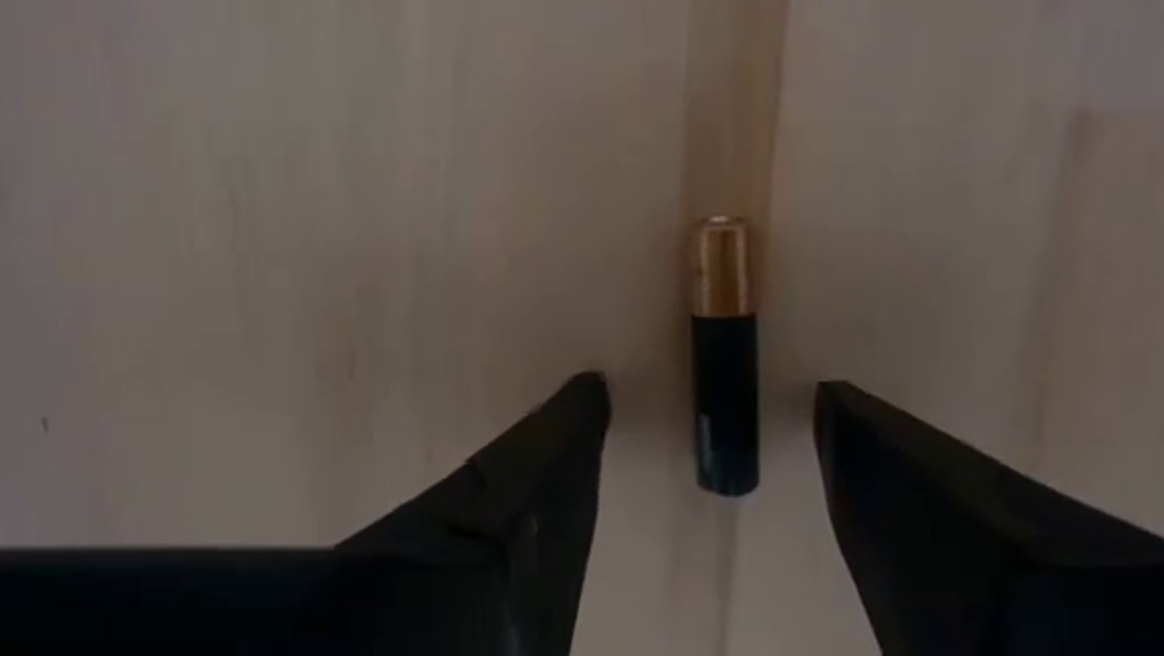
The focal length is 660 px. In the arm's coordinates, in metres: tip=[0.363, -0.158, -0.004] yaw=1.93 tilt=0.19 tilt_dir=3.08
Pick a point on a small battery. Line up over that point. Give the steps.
Small battery: at (727, 352)
Spot straight below the gripper: (702, 413)
Error right in the image: about 0.002 m
Error up in the image: about 0.013 m
Image right, in the arm's axes = (cos(yaw), sin(yaw)) = (cos(1.93), sin(1.93)) = (-0.352, 0.936)
Image up, in the arm's axes = (-sin(yaw), cos(yaw)) = (-0.936, -0.352)
Move = error right * image right + error up * image up = 0.002 * (-0.352, 0.936) + 0.013 * (-0.936, -0.352) = (-0.013, -0.003) m
Target = tip + move = (0.363, -0.158) + (-0.013, -0.003) = (0.350, -0.161) m
Length of the move = sqrt((-0.013)^2 + (-0.003)^2) = 0.013 m
Lined up before the move (within 0.02 m)? 0.013 < 0.02, so yes
